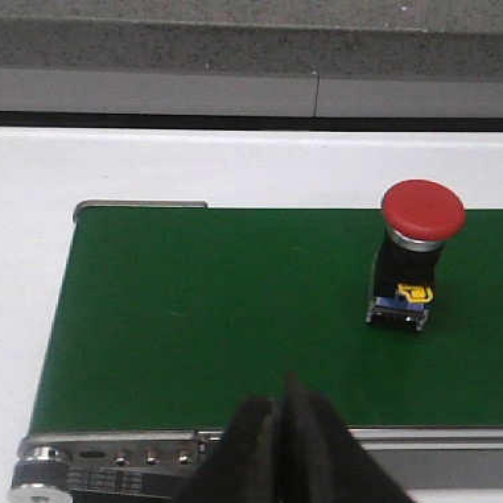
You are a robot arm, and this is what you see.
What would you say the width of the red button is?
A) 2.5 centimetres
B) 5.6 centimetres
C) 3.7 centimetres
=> C
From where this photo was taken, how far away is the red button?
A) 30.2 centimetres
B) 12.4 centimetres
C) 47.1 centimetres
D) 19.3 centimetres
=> A
